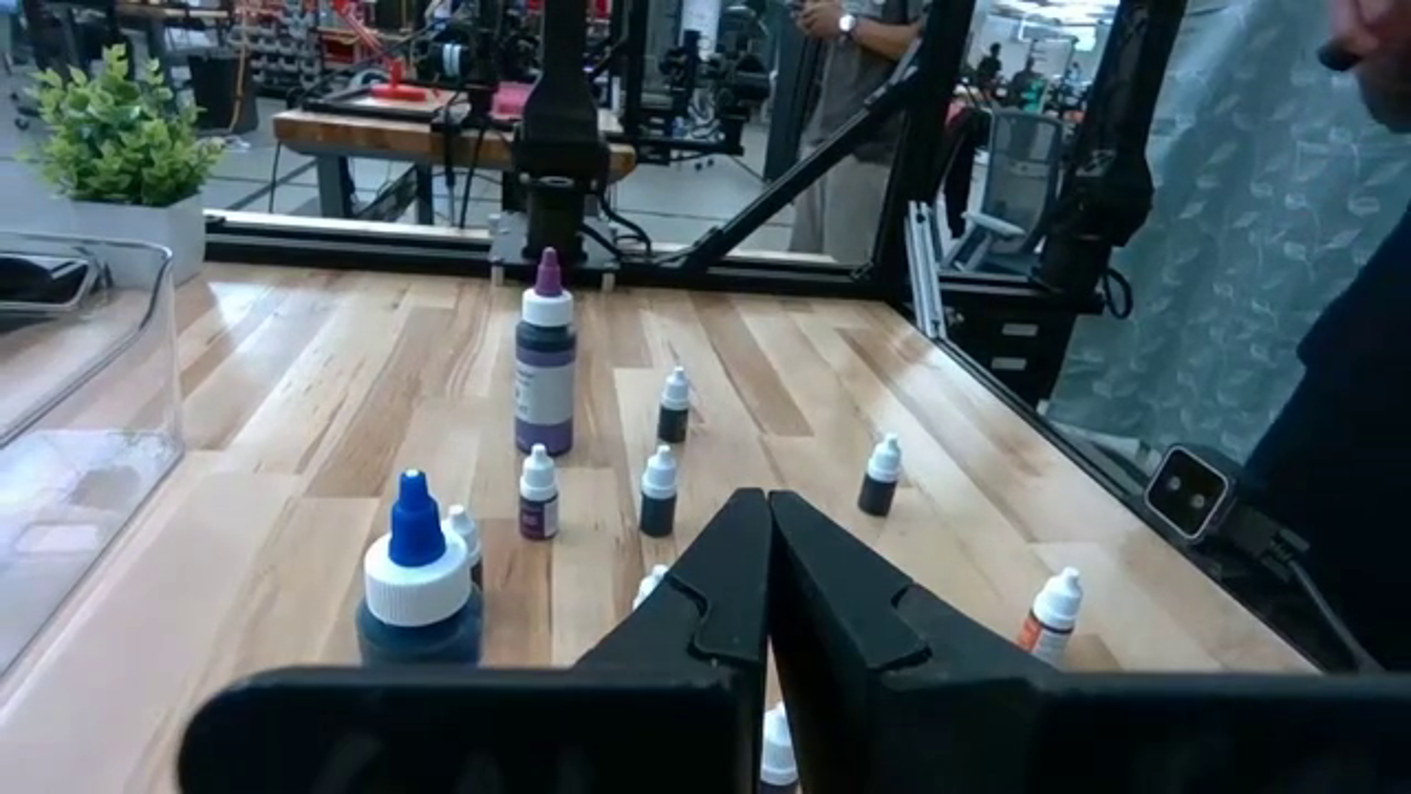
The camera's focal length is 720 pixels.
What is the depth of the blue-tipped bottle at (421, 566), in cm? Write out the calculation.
True size ≈ 2.7 cm
Endpoints: (365, 568), (469, 566)
Size in pixels = √((469 − 365)² + (568 − 566)²) = 104 px
Depth = focal length × true size ÷ size in pixels = 720 × 2.7 ÷ 104 = 18.7 cm
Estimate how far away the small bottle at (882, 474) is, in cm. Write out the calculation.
True size ≈ 4.9 cm
Endpoints: (871, 515), (893, 434)
Size in pixels = √((893 − 871)² + (515 − 434)²) = 84 px
Depth = focal length × true size ÷ size in pixels = 720 × 4.9 ÷ 84 = 42.0 cm
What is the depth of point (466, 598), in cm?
20.4
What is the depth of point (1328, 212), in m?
1.459
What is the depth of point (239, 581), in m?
0.308
